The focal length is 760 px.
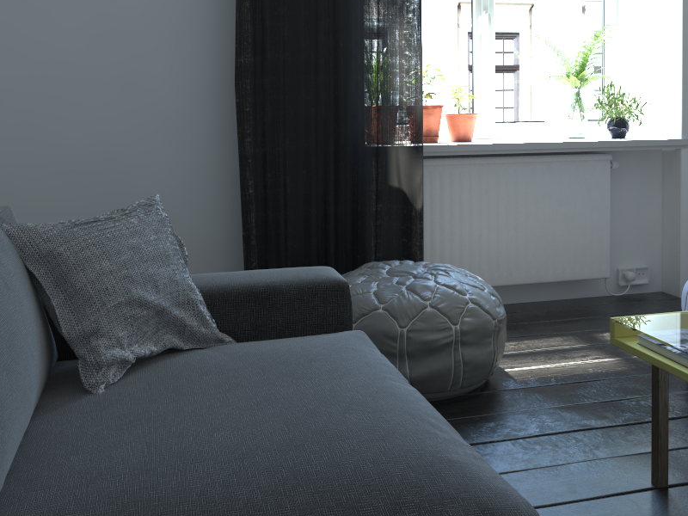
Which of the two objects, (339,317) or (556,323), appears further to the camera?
(556,323)

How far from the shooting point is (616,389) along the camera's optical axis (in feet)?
8.42

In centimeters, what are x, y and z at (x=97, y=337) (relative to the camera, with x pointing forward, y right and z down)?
(155, -49, 16)

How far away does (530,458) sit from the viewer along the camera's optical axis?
6.85 ft

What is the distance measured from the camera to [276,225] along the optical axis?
9.89 feet

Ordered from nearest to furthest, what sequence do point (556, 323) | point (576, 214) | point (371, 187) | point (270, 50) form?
point (270, 50) → point (371, 187) → point (556, 323) → point (576, 214)

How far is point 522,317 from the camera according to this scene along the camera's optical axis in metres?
3.42

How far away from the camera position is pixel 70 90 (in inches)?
115

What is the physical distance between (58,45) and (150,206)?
141 cm

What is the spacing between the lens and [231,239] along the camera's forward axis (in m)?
3.17

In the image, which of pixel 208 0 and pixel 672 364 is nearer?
pixel 672 364

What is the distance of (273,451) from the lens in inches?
48.2

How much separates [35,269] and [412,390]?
799mm

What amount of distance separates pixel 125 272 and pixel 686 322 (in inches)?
278

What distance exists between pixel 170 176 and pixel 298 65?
0.69 meters

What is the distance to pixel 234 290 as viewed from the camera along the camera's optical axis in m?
1.91

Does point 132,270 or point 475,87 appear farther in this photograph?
point 475,87

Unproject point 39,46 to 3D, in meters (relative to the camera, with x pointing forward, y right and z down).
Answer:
(2.85, -1.18, -0.82)

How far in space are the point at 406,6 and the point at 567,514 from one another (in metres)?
2.03

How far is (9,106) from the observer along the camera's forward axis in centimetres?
287

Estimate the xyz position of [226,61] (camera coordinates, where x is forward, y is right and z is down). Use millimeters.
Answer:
(3029, -483, -802)

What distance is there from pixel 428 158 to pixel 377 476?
238cm

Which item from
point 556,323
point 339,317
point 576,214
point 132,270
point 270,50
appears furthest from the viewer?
point 576,214
